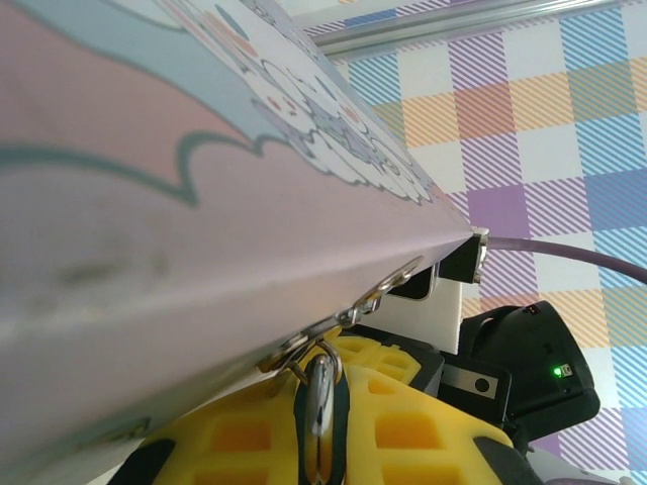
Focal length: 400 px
What's the z-distance of the pale blue tin at (152, 202) from the camera in inches? 1.7
Give the 3D distance separating the pale blue tin at (152, 202) and the surface at (213, 58). I need it in inches. 1.4
Quick one: depth of the surface at (636, 260) in inches? 23.3
Where along the depth axis is the surface at (580, 89), counting from the camera in inches? 25.0
Where along the depth axis is the surface at (577, 332), counting from the camera in inches? 23.7
farther from camera: the surface at (550, 322) than the surface at (481, 19)? No.
How much distance separates the camera from the surface at (213, 58) in inches? 2.7
